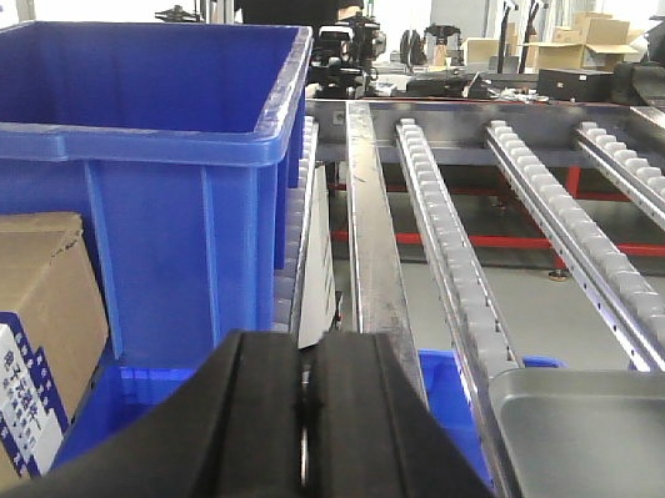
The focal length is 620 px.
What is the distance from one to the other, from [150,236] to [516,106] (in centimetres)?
82.8

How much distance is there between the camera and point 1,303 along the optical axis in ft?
0.908

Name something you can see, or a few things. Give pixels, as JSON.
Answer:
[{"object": "ribbed blue box", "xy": [121, 131]}]

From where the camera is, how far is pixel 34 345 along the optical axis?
0.976 feet

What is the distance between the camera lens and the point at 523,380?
0.432 m

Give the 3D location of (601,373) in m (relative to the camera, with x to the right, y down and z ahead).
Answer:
(0.187, 0.087, 0.447)

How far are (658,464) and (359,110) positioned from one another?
74.7 centimetres

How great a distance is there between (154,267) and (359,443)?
30.7 centimetres

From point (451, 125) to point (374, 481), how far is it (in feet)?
3.376

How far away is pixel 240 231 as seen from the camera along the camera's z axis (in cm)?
35.3

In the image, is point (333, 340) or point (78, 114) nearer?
point (333, 340)

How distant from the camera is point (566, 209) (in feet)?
2.433

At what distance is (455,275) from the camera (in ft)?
1.836

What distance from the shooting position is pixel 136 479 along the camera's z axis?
0.222 ft

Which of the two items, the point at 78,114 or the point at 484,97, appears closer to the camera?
the point at 78,114

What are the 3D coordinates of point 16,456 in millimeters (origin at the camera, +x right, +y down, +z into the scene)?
(-144, 95, 277)

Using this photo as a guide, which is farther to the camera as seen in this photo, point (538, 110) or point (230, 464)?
point (538, 110)

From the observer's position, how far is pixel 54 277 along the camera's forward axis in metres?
0.315
